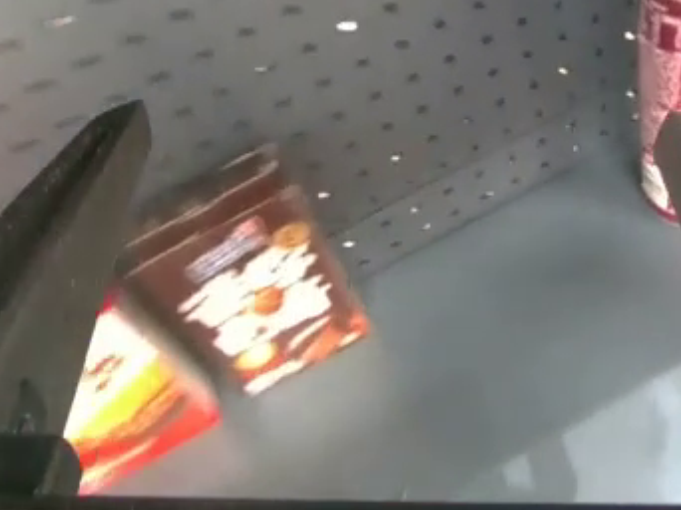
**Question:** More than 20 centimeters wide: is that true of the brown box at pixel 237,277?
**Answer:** No

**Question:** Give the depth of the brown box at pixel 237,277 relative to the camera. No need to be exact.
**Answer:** 36 centimeters, roughly.

